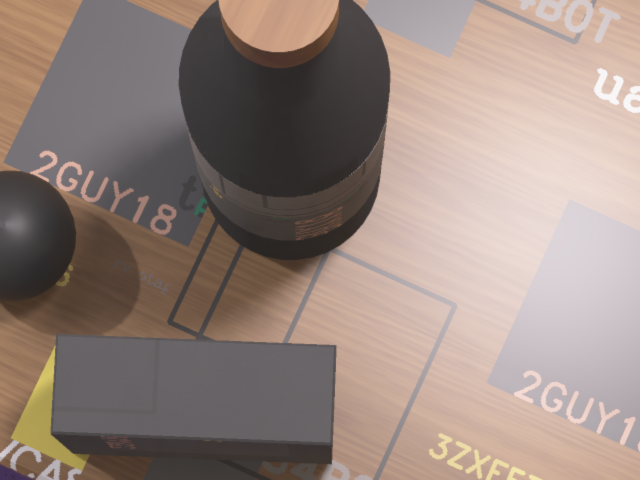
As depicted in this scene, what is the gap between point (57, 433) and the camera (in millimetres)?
779

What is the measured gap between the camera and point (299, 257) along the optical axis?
0.857m

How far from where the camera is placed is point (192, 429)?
2.555 feet

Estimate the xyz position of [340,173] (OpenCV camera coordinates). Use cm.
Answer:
(0.6, -1.9, 73.6)

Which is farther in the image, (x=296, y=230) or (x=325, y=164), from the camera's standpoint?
(x=296, y=230)

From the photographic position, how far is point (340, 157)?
0.722m

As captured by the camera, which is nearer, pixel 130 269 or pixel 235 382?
pixel 235 382

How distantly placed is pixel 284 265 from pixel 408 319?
0.045 meters

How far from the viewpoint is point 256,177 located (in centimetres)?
72.5

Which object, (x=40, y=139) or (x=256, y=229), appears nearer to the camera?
(x=256, y=229)

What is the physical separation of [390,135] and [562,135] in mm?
58

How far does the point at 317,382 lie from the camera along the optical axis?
78.1 centimetres

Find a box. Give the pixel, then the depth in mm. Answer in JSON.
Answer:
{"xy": [194, 398], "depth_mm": 780}

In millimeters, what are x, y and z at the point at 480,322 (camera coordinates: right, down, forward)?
(53, 27, 858)

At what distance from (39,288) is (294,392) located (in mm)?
103

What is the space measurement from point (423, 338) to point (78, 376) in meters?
0.131

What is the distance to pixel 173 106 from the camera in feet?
2.855

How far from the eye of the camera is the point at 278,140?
70.6cm
